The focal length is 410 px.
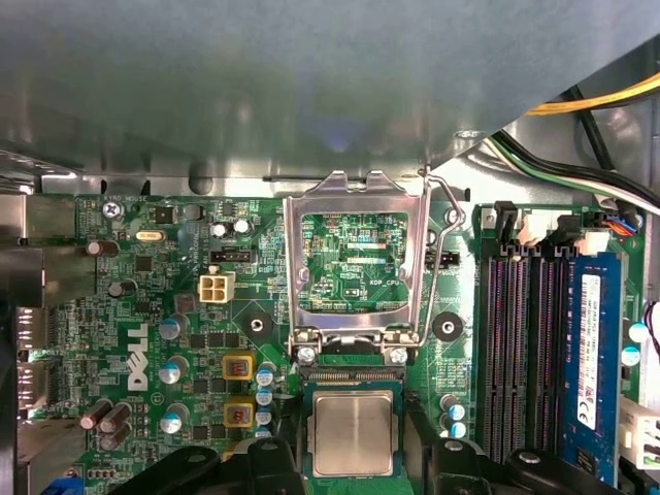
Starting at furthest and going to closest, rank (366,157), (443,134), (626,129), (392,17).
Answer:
(626,129) > (366,157) > (443,134) > (392,17)

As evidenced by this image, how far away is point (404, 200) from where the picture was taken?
13.4 centimetres

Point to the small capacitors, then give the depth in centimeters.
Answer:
[266, 378], 15.1 centimeters

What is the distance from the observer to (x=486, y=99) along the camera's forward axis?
69mm

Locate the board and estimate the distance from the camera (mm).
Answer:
(133, 308), 158 mm

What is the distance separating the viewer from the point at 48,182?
16.2cm

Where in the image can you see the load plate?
[294,269]

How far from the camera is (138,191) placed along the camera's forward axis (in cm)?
16.4

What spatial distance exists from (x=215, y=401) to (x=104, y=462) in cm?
5.0

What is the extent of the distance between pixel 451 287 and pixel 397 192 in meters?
0.051

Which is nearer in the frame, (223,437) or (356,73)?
(356,73)

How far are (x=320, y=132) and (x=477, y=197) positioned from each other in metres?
0.099

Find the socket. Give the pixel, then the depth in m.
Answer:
[352, 376], 0.151 m

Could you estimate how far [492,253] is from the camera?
0.158m

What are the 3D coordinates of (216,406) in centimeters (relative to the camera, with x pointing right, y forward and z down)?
(-4.5, 16.0, 6.1)

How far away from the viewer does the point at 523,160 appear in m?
0.153

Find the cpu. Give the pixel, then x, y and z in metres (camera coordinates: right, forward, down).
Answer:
[354,434], at (0.009, 0.150, 0.067)

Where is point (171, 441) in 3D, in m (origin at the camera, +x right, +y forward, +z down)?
(-0.063, 0.159, 0.075)

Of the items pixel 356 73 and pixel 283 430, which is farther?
pixel 283 430

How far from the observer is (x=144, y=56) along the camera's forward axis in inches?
2.17

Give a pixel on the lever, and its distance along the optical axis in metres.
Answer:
(453,223), 0.159 metres

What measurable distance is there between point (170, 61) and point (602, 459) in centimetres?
16.9

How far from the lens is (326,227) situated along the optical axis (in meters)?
0.159
